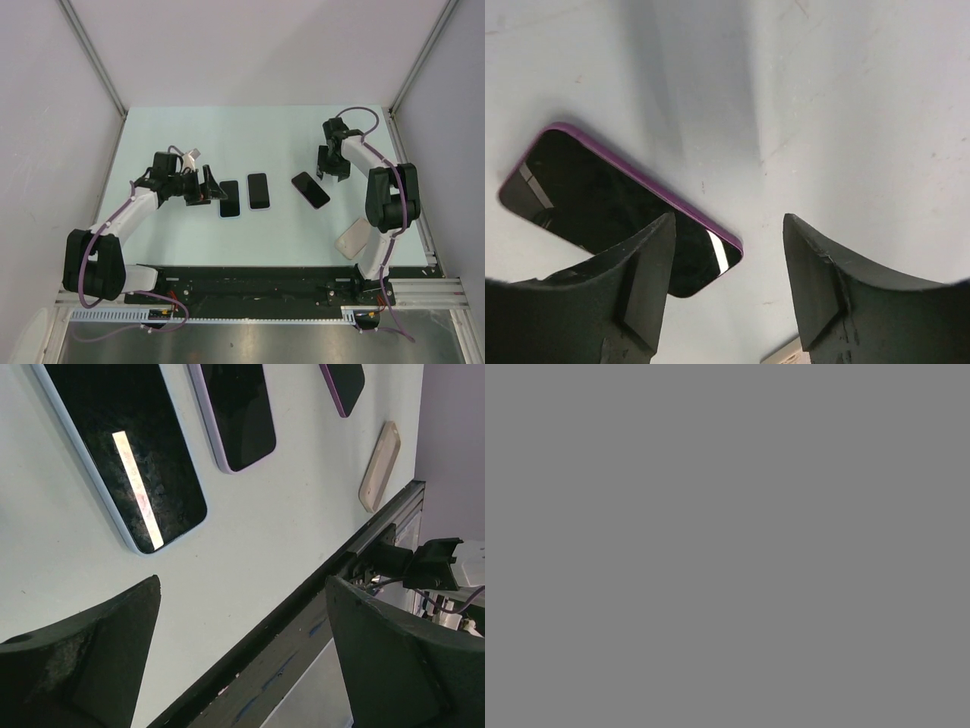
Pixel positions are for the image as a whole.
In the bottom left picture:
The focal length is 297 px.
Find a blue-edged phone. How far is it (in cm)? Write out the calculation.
Location: (130, 455)
Opposite edges: (84, 463), (175, 415)
Size in the image = √((175 - 84)² + (463 - 415)²) = 103 px
Real size ≈ 7.3 cm
Distance = focal length × real size / size in the image = 297 × 7.3 / 103 = 21.0 cm
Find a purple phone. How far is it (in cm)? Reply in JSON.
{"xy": [343, 385], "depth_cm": 37.6}
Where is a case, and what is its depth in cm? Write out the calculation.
Location: (381, 465)
Opposite edges: (364, 508), (395, 425)
Size in the image = √((395 - 364)² + (508 - 425)²) = 89 px
Real size ≈ 15.9 cm
Distance = focal length × real size / size in the image = 297 × 15.9 / 89 = 53.1 cm
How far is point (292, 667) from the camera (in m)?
0.449
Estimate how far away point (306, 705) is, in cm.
52.1
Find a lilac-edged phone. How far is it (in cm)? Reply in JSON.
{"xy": [240, 413], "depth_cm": 25.8}
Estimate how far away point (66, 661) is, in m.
0.072
